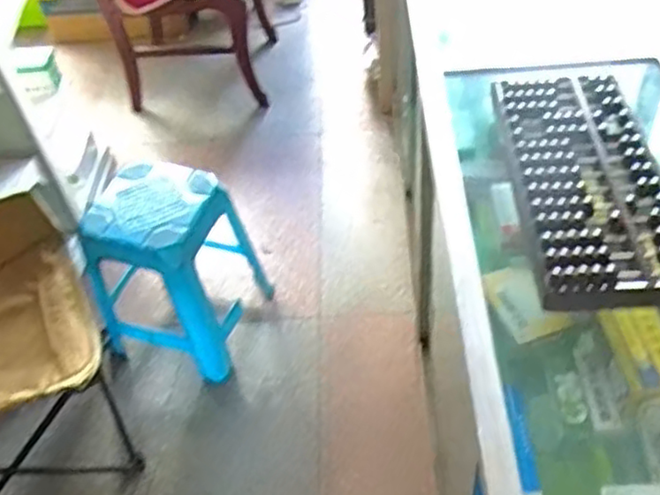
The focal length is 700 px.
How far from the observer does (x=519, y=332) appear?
976 millimetres

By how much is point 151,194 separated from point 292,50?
134.6cm

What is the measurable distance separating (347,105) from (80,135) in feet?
2.919

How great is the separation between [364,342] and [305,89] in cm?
116.4

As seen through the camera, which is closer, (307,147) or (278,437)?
(278,437)

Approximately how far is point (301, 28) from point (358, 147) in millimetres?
752

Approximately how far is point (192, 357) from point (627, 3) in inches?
58.36

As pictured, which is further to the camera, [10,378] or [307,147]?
[307,147]

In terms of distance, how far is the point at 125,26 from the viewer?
2.374 m

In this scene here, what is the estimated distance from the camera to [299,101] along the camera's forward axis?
246.9cm

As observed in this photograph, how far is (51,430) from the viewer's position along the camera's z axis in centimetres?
166.2

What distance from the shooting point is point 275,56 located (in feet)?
8.824

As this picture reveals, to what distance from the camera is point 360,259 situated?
1900 millimetres

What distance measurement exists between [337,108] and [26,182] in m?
1.108

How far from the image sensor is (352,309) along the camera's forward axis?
1.769 metres

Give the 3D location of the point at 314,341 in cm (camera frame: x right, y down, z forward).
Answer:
(-3.7, 23.3, 171.4)

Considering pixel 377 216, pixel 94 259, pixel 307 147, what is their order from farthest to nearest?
pixel 307 147, pixel 377 216, pixel 94 259

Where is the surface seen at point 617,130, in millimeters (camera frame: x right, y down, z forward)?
(377, -154, 906)

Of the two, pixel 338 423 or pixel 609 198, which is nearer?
pixel 609 198

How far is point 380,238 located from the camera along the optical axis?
1.928m

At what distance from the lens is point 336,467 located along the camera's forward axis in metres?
1.487

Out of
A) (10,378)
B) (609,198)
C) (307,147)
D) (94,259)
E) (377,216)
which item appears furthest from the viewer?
(307,147)

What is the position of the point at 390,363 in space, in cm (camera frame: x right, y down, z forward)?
(14.1, 27.3, 162.4)
